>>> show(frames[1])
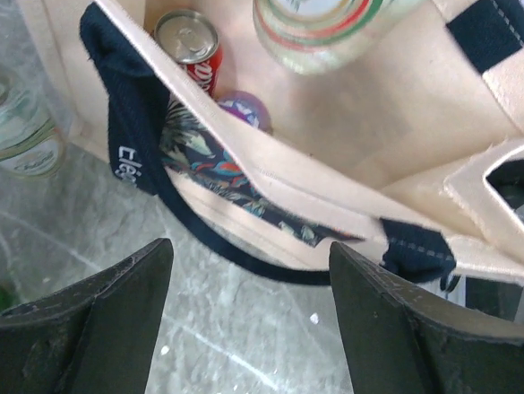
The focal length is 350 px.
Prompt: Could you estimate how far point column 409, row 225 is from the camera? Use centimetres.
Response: 19.5 cm

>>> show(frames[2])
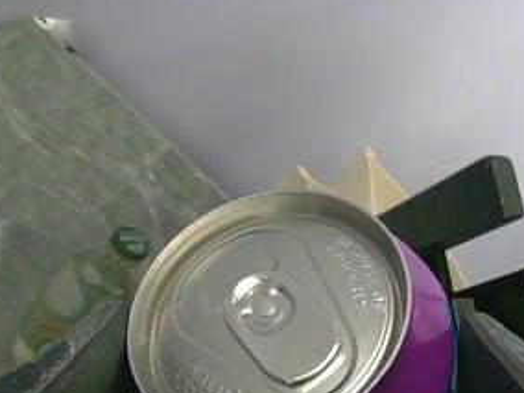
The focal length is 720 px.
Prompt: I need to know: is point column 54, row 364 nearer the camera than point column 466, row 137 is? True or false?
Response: True

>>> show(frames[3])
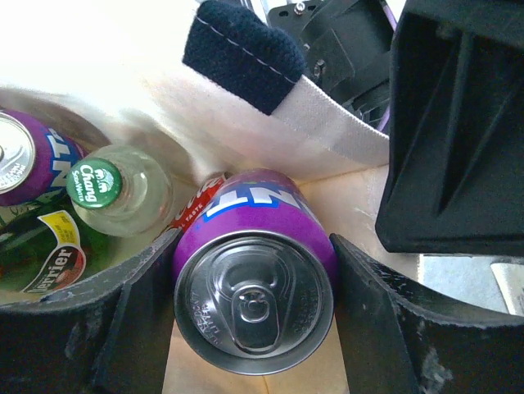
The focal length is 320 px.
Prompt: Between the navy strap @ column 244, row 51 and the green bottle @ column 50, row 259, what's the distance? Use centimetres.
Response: 17.4 cm

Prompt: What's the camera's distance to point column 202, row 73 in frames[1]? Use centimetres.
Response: 30.5 cm

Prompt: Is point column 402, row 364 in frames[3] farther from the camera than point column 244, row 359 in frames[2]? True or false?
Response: False

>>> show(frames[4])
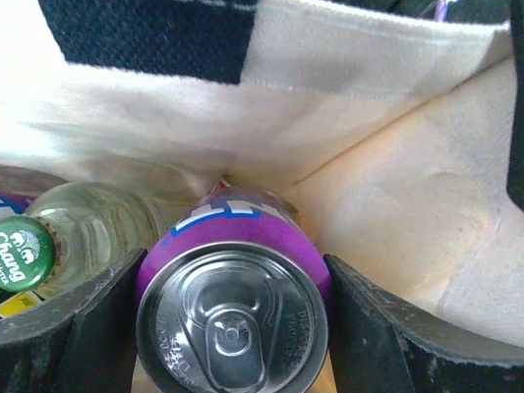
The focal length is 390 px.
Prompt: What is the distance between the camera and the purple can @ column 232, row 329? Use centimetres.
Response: 10.3 cm

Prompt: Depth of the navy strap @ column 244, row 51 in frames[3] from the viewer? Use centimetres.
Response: 9.5 cm

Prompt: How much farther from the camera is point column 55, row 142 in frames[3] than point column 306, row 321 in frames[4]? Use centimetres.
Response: 12.1 cm

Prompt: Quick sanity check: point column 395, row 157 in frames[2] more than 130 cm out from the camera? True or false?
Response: False

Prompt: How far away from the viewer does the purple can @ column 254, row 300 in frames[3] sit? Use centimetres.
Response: 10.4 cm

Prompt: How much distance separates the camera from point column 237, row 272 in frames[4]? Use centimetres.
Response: 10.4 cm

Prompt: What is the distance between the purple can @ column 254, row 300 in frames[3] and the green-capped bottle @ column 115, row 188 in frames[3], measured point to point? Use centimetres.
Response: 10.1 cm

